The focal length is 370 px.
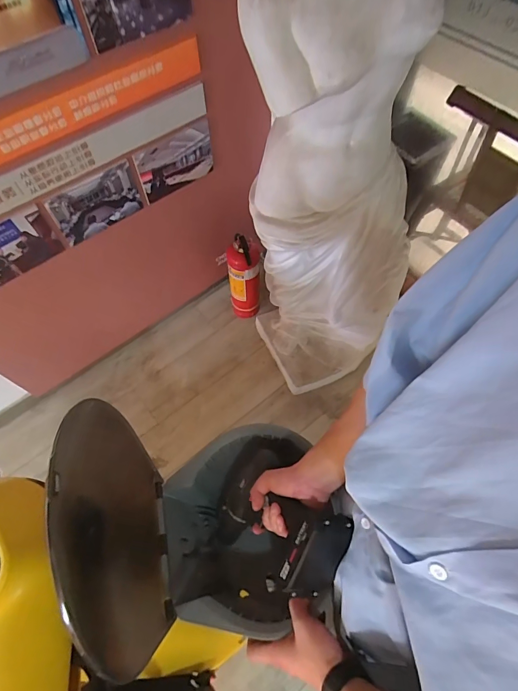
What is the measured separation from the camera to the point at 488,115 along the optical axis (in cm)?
112.2

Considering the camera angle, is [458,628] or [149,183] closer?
[458,628]

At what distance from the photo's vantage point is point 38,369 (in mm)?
1402

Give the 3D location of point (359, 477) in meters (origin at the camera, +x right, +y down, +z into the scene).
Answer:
(0.098, 0.130, 0.360)

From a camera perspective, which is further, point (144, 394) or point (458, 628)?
point (144, 394)

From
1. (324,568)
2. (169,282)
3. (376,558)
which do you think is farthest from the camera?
(169,282)

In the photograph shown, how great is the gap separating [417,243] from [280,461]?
1600 millimetres

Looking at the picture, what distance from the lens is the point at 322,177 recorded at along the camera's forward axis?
906 millimetres

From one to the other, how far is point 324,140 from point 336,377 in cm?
96.6

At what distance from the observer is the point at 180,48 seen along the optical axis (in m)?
0.92

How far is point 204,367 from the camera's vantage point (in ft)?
5.54

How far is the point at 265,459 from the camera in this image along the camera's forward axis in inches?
24.20

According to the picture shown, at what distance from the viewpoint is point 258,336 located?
178.2 centimetres

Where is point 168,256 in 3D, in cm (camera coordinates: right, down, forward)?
(-36.8, -35.7, 149.8)

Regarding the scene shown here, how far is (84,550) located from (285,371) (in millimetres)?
1248

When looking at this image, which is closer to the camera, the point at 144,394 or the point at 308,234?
the point at 308,234

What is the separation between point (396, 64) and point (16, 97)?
76.3 cm

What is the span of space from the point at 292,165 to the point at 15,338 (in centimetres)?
103.6

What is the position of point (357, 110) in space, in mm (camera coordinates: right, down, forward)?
(201, -482, 784)

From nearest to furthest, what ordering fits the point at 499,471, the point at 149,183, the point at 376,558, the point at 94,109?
the point at 499,471 < the point at 376,558 < the point at 94,109 < the point at 149,183

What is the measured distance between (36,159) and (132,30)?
0.36 meters

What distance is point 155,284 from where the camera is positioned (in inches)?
61.71

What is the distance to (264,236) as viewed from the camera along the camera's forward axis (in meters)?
1.02
